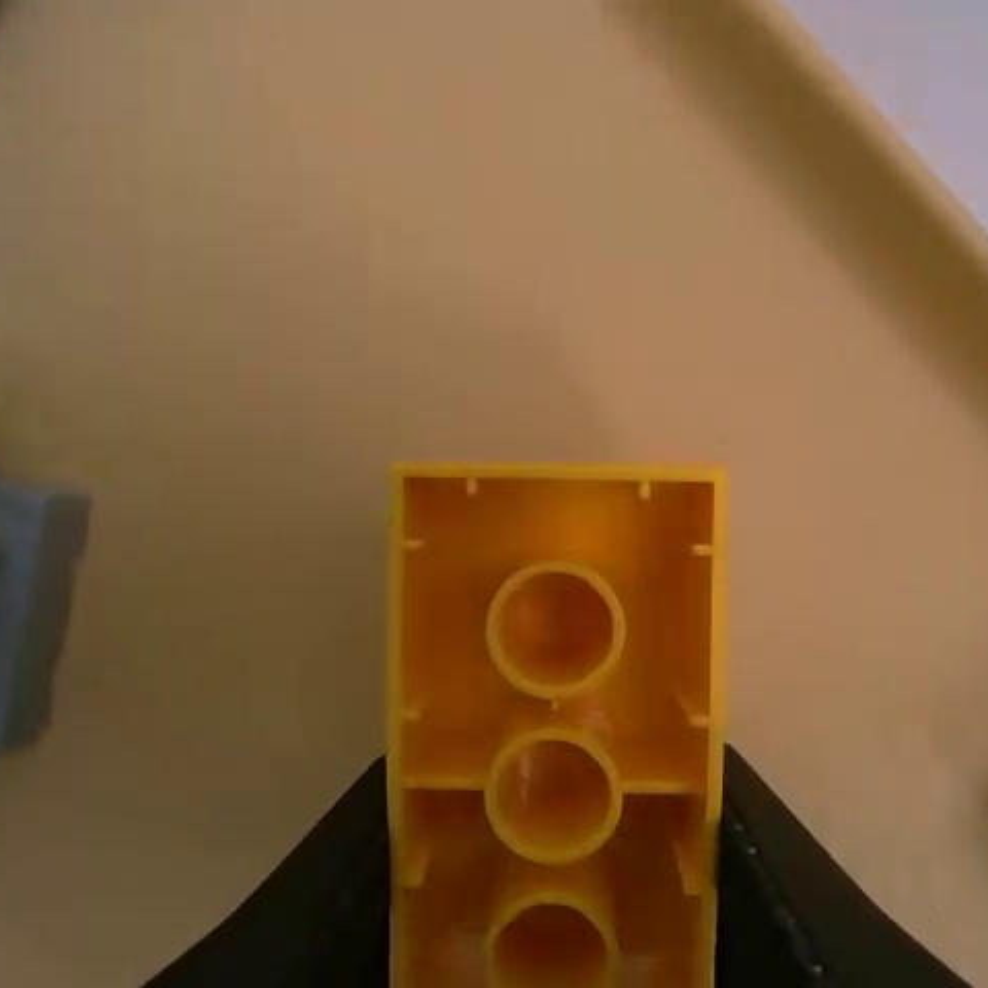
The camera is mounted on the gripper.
<question>End effector frame, image vertical: up or down toward the orange block? Format: JSON</question>
<answer>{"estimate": "up"}</answer>
